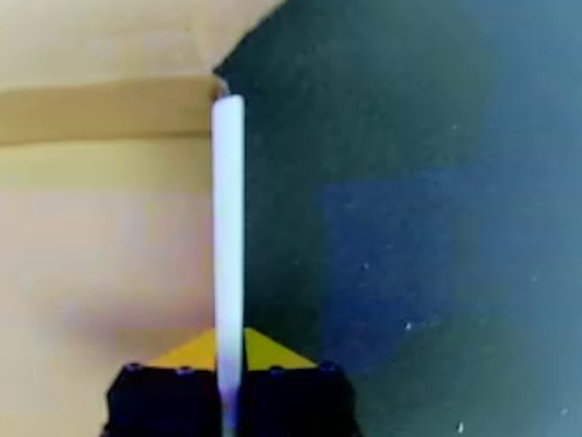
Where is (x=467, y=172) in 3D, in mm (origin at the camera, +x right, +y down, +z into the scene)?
(61, -14, 114)

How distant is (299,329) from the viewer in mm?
110

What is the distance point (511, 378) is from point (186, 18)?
0.19 metres

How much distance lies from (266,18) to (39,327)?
14.7 centimetres

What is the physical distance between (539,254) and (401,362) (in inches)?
2.78

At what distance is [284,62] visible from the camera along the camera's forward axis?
0.10 metres

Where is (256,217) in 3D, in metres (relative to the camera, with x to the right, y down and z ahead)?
(-0.010, 0.000, 0.105)

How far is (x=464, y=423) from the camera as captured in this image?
4.99 inches

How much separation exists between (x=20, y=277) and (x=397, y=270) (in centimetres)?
14.3

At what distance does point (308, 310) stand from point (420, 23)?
0.330 feet

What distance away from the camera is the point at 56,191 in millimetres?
116

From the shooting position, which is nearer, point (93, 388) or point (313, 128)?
point (313, 128)

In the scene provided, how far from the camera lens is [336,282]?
11.0 cm

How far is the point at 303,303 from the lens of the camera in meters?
0.11

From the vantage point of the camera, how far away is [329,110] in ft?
0.34

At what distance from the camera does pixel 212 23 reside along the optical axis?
0.321ft

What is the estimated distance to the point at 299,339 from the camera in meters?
0.11

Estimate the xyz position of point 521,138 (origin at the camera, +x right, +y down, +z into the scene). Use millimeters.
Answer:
(89, -27, 117)

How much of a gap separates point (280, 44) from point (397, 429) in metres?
0.14
